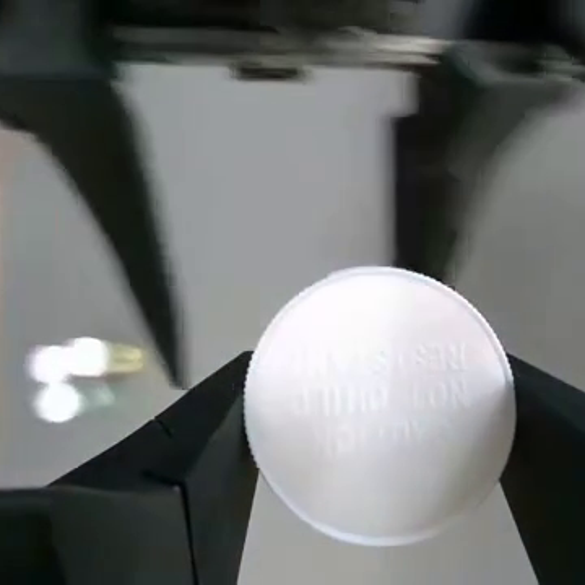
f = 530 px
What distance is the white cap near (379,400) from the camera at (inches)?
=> 3.3 inches
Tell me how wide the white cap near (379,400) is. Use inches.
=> 1.7 inches
